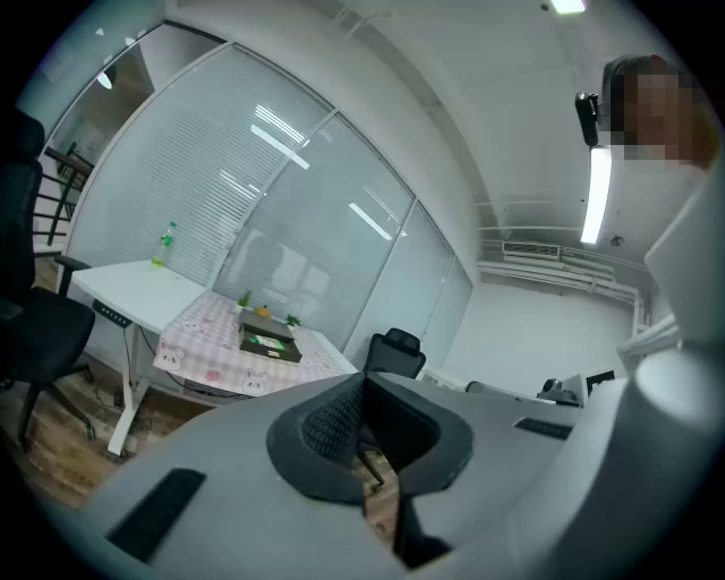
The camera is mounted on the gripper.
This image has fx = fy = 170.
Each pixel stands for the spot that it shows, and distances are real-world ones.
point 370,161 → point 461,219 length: 1.67 m
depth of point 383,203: 1.39 m
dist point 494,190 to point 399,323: 2.37 m
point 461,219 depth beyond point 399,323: 0.43 m
